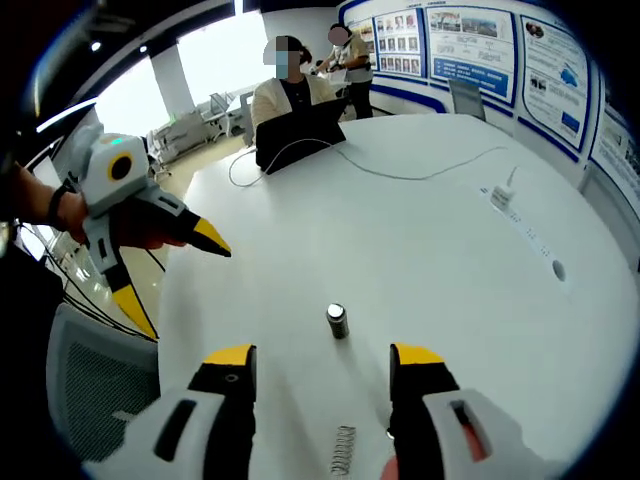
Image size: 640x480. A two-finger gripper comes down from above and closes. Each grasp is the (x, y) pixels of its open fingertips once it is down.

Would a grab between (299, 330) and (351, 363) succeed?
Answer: No

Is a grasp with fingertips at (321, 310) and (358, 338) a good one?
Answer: Yes

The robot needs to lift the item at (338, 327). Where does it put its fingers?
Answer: [[317, 329], [359, 319]]

